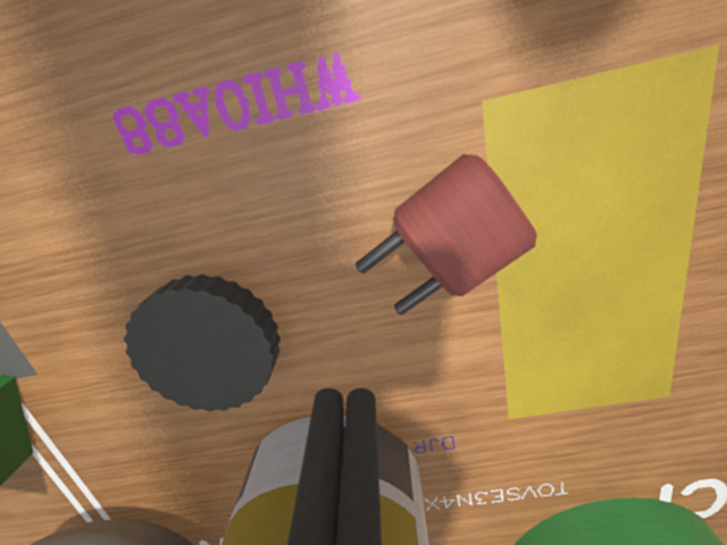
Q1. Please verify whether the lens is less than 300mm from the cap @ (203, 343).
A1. Yes

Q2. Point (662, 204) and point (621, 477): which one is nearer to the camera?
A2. Point (662, 204)

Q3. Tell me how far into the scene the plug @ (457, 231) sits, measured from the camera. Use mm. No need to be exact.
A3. Approximately 94mm

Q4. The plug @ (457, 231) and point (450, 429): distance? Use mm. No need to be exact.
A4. Approximately 97mm

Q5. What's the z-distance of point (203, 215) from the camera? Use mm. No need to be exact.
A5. Approximately 118mm

